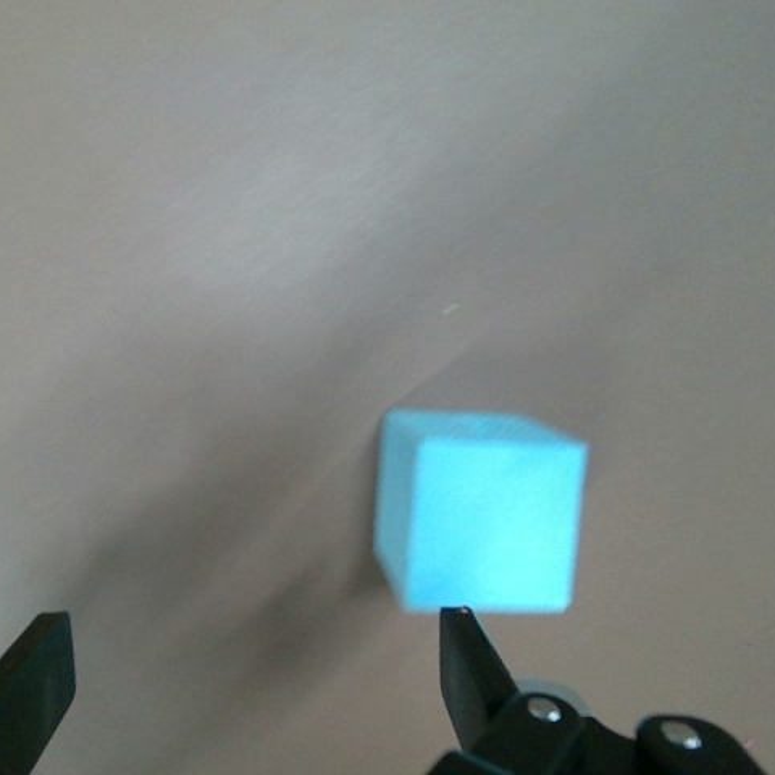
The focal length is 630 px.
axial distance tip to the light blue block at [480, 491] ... 5.3 centimetres
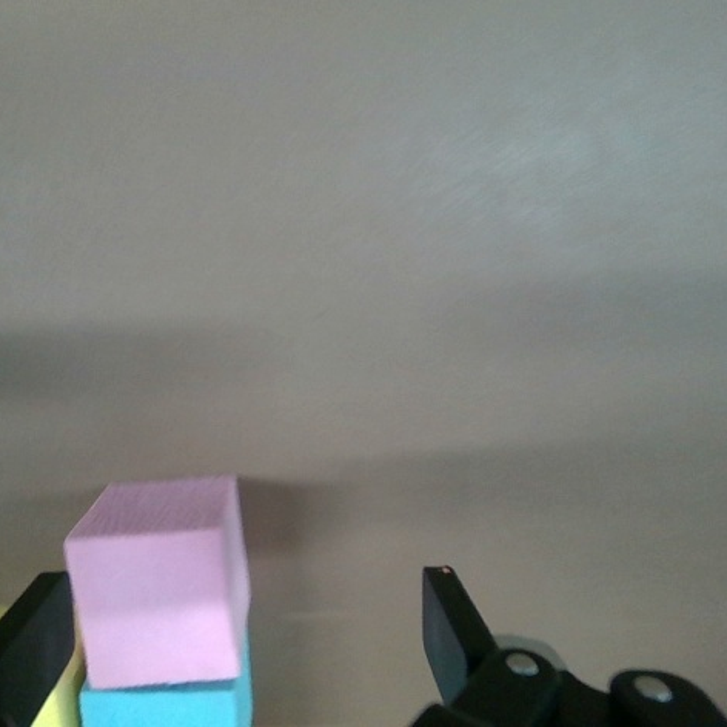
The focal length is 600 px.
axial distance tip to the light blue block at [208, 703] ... 5.8 centimetres
